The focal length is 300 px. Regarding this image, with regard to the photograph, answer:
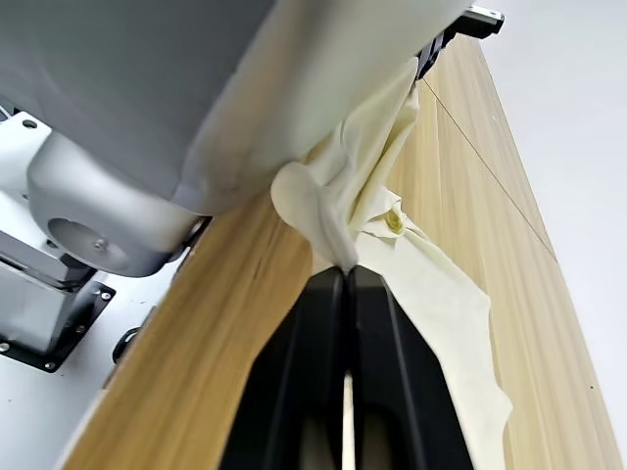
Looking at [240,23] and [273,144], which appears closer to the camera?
[240,23]

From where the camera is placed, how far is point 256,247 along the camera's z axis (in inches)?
8.39

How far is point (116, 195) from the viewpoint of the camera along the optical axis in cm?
17.2

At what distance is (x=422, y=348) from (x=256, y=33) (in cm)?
9.5

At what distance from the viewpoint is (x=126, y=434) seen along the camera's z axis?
0.428 feet

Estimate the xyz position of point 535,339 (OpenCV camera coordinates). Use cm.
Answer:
(33.2, 13.4, 45.7)

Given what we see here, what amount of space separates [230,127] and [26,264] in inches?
10.28

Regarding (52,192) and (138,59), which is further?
(52,192)

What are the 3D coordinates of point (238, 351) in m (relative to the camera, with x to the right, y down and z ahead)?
(-0.048, 0.060, 0.179)

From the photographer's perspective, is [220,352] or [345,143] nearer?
[345,143]

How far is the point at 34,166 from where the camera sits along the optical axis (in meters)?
0.16

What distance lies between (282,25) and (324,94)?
0.03 m

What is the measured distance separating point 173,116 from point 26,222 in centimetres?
21.1

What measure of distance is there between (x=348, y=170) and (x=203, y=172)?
0.06m

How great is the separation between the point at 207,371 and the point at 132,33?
0.494 feet

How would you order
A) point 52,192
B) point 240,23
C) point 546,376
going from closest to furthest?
point 240,23, point 52,192, point 546,376

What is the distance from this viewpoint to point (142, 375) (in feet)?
0.47

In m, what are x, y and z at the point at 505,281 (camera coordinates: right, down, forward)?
(0.292, 0.046, 0.468)

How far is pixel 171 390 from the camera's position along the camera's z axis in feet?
0.49

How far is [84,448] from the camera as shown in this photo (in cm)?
12.0

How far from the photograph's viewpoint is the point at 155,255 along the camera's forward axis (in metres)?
0.21

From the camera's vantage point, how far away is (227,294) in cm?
18.7

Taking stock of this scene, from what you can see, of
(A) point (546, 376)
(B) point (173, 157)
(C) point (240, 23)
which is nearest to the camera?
(C) point (240, 23)
